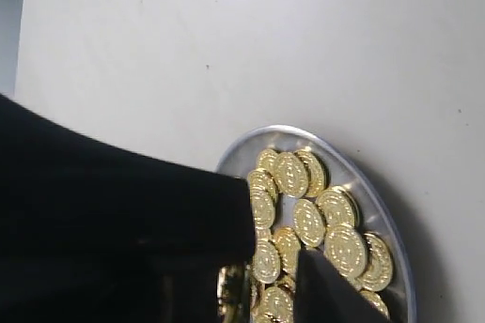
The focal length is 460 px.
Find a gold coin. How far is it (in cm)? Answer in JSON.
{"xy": [344, 243], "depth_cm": 29.0}
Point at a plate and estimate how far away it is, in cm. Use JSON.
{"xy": [238, 161], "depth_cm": 37.0}
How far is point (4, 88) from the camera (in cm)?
98.8
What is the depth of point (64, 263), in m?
0.10
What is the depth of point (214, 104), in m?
0.40
